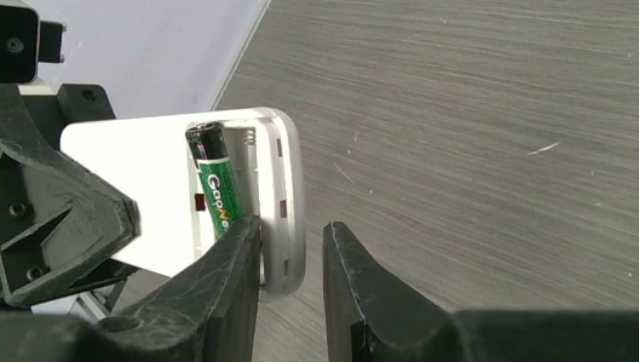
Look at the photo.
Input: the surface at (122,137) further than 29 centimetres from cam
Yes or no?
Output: No.
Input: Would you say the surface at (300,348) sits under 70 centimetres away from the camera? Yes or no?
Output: Yes.
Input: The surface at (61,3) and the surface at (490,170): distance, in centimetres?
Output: About 51.9 centimetres.
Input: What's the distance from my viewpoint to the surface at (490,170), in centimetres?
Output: About 44.9 centimetres.
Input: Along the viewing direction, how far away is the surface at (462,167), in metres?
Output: About 0.464 metres.
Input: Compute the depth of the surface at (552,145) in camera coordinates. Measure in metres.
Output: About 0.426 metres.
